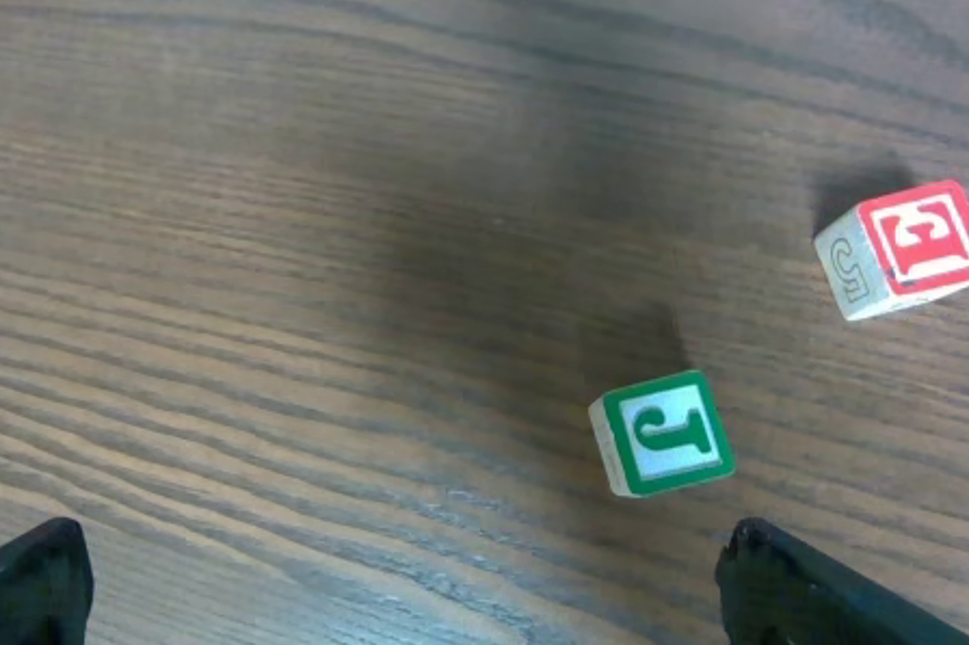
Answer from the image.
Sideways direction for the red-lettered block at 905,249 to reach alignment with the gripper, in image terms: left.
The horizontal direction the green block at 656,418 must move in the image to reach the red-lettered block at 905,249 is right.
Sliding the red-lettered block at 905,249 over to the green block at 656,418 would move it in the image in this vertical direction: down.
